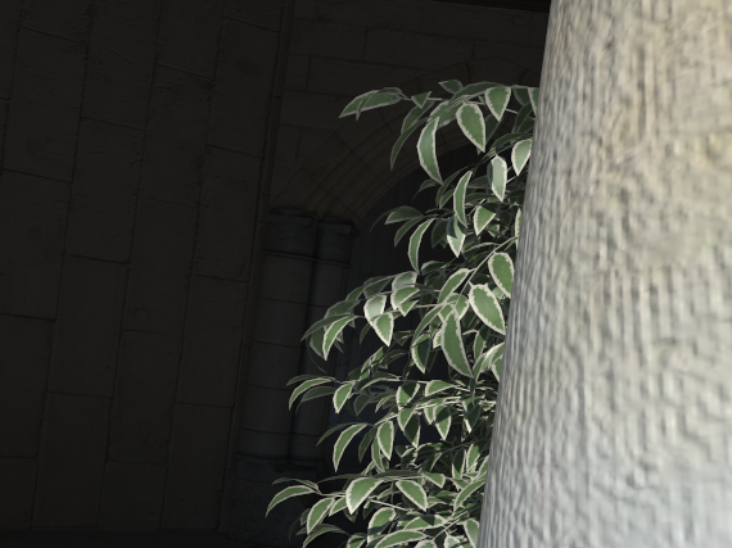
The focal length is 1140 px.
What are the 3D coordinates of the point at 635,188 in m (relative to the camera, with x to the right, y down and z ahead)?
(0.05, -0.02, 0.21)

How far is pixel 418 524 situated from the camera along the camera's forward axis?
1.29m

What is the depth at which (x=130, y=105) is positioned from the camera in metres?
5.88

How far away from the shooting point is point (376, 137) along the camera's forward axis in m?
6.04

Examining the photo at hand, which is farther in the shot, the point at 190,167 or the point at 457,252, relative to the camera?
the point at 190,167

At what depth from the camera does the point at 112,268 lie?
5854 millimetres

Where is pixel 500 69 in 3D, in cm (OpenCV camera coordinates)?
(70, -105, 595)

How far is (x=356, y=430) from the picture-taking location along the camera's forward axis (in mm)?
1354

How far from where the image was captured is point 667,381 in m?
0.20

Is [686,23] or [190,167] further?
[190,167]

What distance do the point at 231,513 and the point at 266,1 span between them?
2715 millimetres

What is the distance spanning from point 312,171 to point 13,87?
1.49 meters

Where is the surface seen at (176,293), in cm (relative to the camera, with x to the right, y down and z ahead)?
(-98, 11, 603)

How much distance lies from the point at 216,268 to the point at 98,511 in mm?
1386

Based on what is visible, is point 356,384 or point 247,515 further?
point 247,515

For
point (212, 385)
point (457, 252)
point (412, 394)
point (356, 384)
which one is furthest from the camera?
point (212, 385)

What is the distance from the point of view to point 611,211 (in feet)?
0.72

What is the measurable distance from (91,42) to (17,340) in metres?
1.49

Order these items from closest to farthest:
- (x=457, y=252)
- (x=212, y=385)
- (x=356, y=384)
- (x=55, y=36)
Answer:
(x=457, y=252) → (x=356, y=384) → (x=55, y=36) → (x=212, y=385)

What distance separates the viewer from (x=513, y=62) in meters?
5.93

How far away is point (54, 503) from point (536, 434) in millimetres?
5824

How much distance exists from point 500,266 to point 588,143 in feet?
3.17

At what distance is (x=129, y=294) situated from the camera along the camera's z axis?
5900 mm
